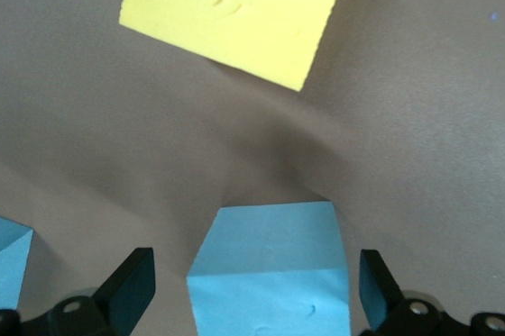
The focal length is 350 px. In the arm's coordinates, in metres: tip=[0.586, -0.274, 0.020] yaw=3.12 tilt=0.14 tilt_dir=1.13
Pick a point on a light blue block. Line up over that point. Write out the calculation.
Light blue block: at (269, 273)
Where the gripper would land: (256, 269)
Error right in the picture ≈ 0.010 m
Error up in the picture ≈ 0.018 m
Picture right, in the arm's axes = (cos(yaw), sin(yaw)) = (cos(3.12), sin(3.12)) = (-1.000, 0.022)
Picture up, in the arm's axes = (-sin(yaw), cos(yaw)) = (-0.022, -1.000)
Move = error right × picture right + error up × picture up = 0.010 × (-1.000, 0.022) + 0.018 × (-0.022, -1.000) = (-0.010, -0.018) m
Goal = tip + move = (0.586, -0.274) + (-0.010, -0.018) = (0.576, -0.292) m
Distance to move = √((-0.010)² + (-0.018)²) = 0.021 m
Lined up to begin with (within 0.02 m)? 0.021 ≥ 0.02, so no
